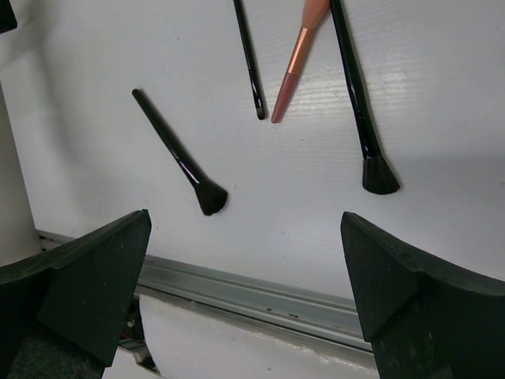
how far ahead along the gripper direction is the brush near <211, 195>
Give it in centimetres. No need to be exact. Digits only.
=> 15
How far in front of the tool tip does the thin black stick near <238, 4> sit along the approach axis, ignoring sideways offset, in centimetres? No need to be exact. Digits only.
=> 25
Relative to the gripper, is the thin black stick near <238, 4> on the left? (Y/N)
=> Y
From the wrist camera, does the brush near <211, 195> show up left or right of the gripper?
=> left
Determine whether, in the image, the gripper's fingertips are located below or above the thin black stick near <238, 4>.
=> below
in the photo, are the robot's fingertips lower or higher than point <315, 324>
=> higher
